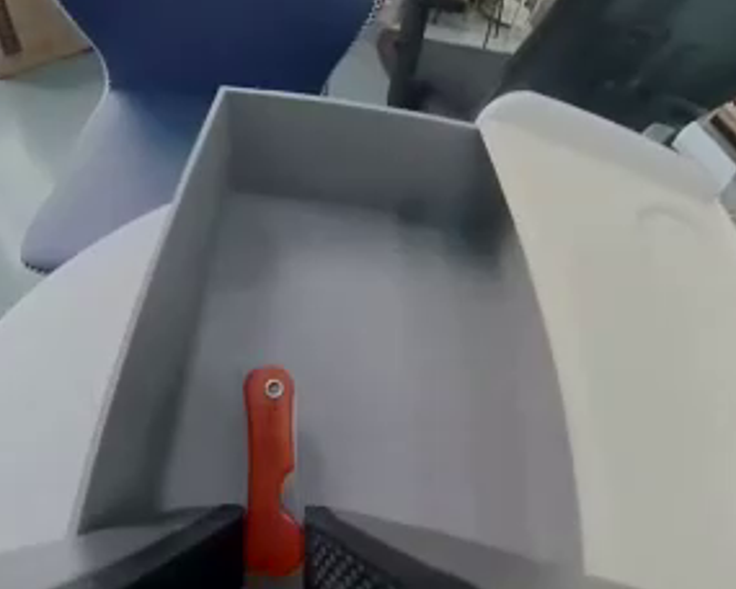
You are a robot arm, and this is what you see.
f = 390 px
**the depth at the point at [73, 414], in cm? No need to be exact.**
Approx. 10 cm

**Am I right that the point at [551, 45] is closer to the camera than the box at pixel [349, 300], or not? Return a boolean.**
False

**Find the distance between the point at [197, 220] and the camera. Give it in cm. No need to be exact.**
Approx. 12 cm

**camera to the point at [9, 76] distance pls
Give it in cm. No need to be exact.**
Approx. 107 cm

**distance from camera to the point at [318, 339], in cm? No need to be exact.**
Approx. 14 cm

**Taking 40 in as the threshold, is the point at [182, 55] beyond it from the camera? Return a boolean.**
False

